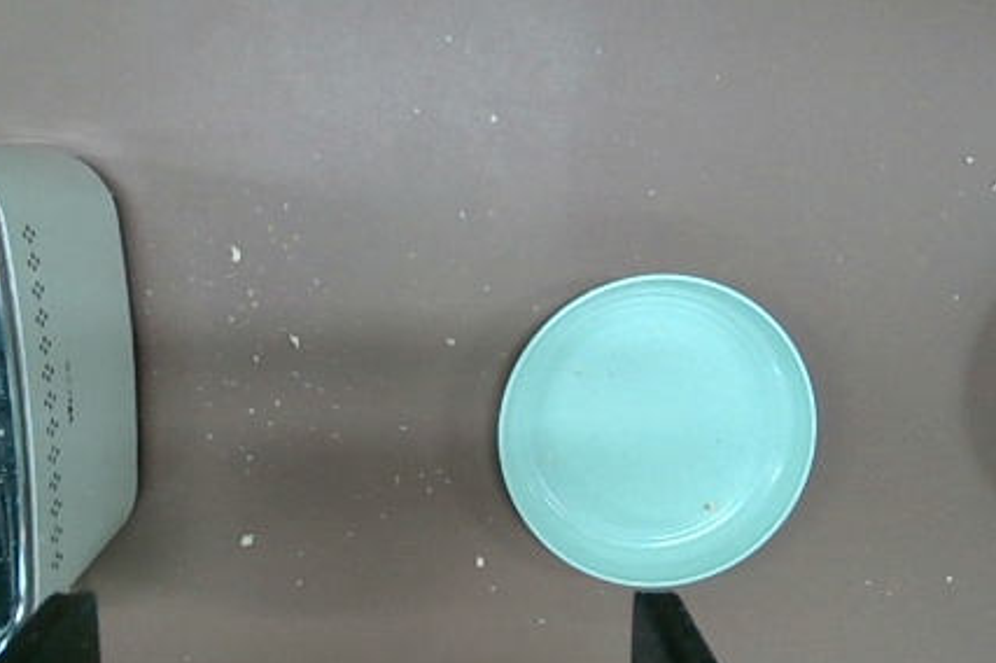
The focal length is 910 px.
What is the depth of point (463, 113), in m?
0.561
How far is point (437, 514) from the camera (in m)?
0.585
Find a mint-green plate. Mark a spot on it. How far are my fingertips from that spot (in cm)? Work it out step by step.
Where the fingertips would meet: at (368, 610), depth ≈ 16.4 cm
Mint-green plate: at (658, 409), depth ≈ 57.5 cm
Forward = object depth - fingertip depth = 57.5 - 16.4 = 41.1 cm
Right of the fingertips ≈ 15.9 cm
Down from the fingertips ≈ 2.7 cm
Distance = √(forward² + right² + down²) = √(41.1² + 15.9² + 2.7²) = 44.2 cm
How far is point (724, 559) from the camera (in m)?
0.575
